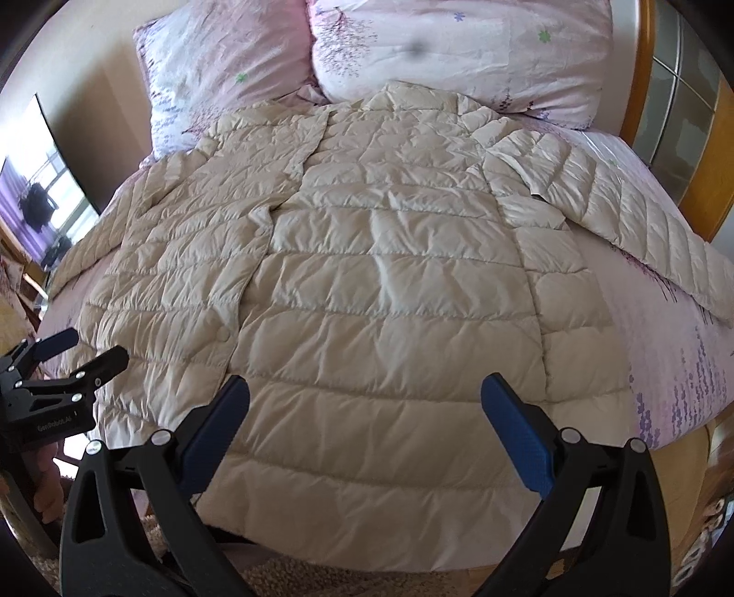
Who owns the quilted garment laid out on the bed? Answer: The photo can't tell who owns it.
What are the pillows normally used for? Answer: They are normally used to support the head while sleeping or resting.
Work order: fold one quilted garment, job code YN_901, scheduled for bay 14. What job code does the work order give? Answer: YN_901
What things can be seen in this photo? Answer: A beige quilted jacket on a bed, two patterned pillows, black gripper jaws with blue pads, and part of a person's hand.
Estimate how far from the lens the surface at (575,335) is. (Unit: cm) A rough figure will do. Answer: 14 cm.
What's the z-distance of the surface at (221,192) from the camera, in cm? A rough figure will do. Answer: 27 cm.
the depth at the point at (222,334), in cm? A rough figure will do. Answer: 16 cm.
